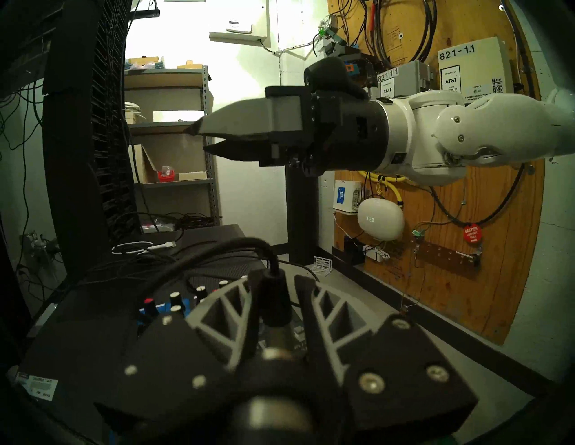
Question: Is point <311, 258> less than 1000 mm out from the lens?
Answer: No.

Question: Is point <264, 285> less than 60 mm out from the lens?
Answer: No.

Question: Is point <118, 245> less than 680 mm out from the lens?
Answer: Yes.

